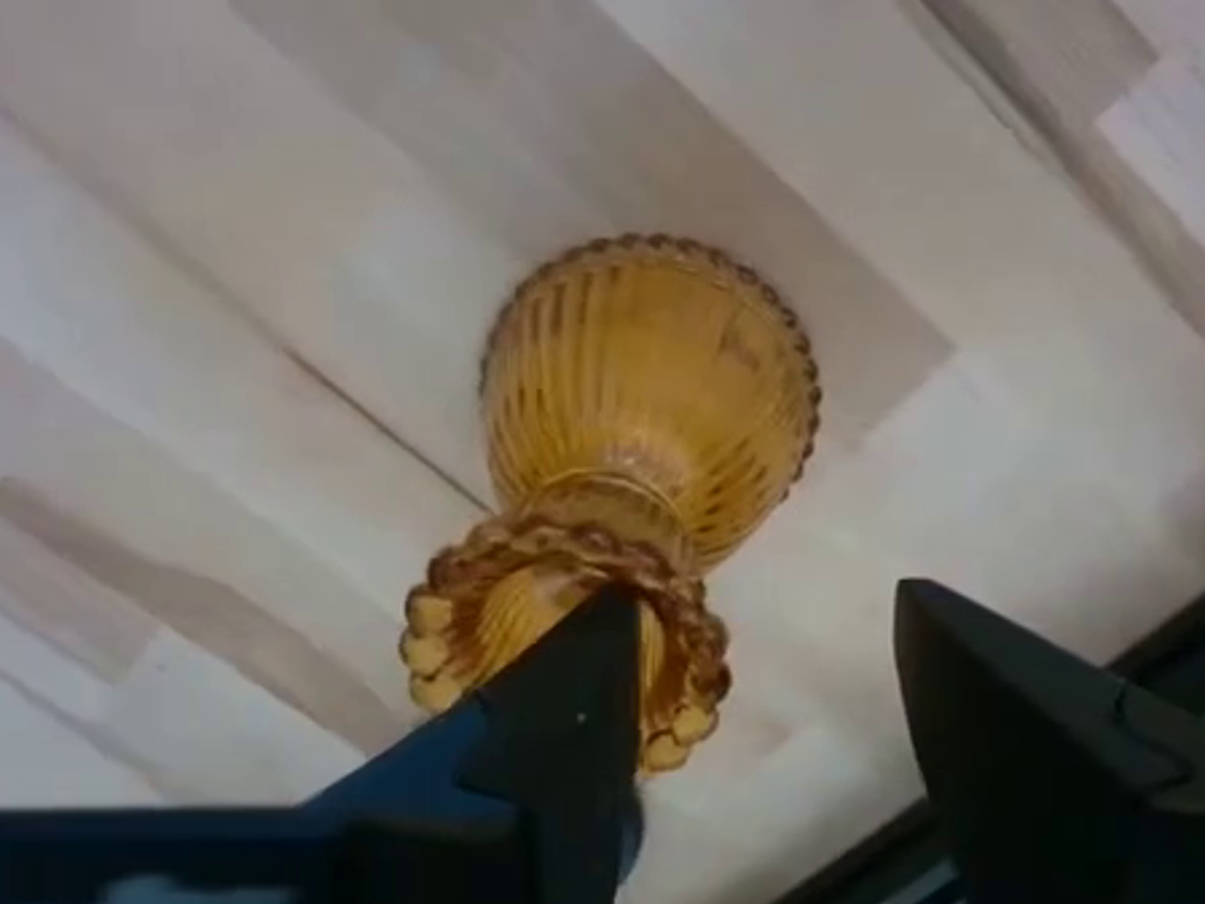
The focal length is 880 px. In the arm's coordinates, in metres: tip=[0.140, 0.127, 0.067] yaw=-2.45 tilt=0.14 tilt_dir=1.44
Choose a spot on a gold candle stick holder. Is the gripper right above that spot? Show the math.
Gold candle stick holder: at (650, 398)
Where the gripper would land: (793, 457)
Gap right in the image ~ -0.023 m
Gap up in the image ~ 0.015 m
Image right, in the arm's axes = (cos(yaw), sin(yaw)) = (cos(-2.45), sin(-2.45)) = (-0.770, -0.638)
Image up, in the arm's axes = (-sin(yaw), cos(yaw)) = (0.638, -0.770)
Move = gap right * image right + gap up * image up = -0.023 * (-0.770, -0.638) + 0.015 * (0.638, -0.770) = (0.027, 0.003) m
New position = tip + move = (0.140, 0.127) + (0.027, 0.003) = (0.167, 0.130) m
Length of the move = sqrt(0.027**2 + 0.003**2) = 0.027 m
Lined up (within 0.02 m)? 0.027 >= 0.02, so no
